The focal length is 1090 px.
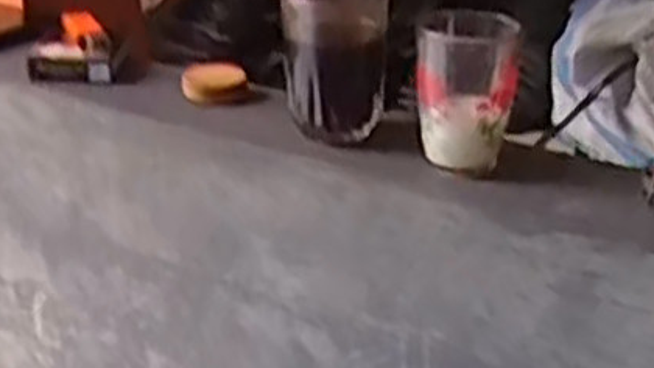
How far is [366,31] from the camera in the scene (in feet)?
2.411

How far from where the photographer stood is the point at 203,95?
2.656 ft

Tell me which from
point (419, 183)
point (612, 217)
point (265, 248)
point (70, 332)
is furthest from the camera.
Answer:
point (70, 332)

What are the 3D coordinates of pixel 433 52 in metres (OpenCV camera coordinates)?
(0.065, -0.080, 0.663)

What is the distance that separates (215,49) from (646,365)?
157.0 centimetres

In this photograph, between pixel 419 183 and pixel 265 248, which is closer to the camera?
pixel 419 183

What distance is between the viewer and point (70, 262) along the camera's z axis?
877mm

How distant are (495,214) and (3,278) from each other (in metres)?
0.461

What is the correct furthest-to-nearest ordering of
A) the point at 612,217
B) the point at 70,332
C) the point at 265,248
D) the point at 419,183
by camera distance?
the point at 70,332 → the point at 265,248 → the point at 419,183 → the point at 612,217

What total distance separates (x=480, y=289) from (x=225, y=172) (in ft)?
0.666

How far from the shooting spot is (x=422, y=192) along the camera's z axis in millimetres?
686

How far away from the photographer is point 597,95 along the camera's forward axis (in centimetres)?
172.6

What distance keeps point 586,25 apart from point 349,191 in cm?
121.6

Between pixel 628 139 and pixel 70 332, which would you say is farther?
pixel 628 139

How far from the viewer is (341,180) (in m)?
0.718

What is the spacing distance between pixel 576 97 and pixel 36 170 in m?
1.121

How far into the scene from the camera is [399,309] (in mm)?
710

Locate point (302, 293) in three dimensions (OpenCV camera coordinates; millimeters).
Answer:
(-17, 77, 759)

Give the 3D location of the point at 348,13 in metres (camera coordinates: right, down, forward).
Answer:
(0.015, -0.115, 0.743)

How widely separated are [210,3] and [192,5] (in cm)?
4.8

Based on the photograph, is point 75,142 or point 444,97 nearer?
point 444,97

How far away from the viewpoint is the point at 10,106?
85.1 centimetres

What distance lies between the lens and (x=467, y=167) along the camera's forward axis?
2.248 ft
